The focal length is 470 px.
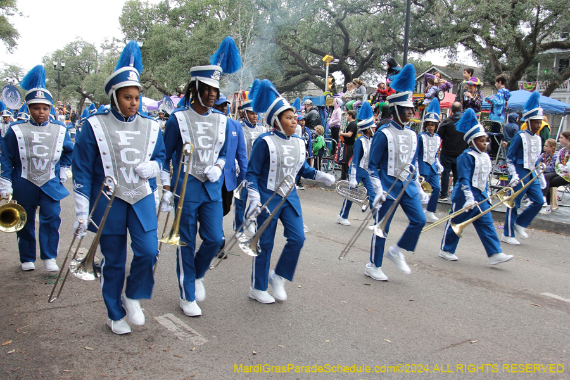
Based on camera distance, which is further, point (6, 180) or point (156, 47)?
point (156, 47)

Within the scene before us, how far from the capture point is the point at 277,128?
438cm

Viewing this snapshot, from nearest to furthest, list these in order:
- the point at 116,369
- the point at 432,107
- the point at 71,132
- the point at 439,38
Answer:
the point at 116,369 < the point at 432,107 < the point at 71,132 < the point at 439,38

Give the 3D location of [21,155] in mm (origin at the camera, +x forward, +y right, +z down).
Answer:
(4996, -2798, -366)

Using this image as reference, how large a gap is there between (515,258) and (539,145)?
201 cm

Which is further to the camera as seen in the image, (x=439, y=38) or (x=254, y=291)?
(x=439, y=38)

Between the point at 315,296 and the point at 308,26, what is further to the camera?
the point at 308,26

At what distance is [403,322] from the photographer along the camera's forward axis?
13.1 feet

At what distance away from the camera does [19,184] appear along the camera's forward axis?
505 cm

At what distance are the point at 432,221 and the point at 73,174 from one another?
7095mm

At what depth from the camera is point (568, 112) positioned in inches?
743

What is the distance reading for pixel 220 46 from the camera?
4.57 meters

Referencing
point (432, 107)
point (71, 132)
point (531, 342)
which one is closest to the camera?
point (531, 342)

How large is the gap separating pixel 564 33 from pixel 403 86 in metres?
24.8

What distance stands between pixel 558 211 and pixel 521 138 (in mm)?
3362

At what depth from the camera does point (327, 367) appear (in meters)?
3.18

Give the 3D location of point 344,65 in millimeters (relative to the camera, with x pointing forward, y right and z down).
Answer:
(33344, 4238, -8812)

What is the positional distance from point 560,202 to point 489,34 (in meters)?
16.2

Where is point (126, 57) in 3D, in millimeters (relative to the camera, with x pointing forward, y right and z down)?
(3660, -1233, -1031)

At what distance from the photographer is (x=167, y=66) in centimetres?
3341

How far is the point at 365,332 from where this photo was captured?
12.3ft

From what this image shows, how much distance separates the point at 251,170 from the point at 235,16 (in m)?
30.7

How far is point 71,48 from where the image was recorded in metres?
70.0
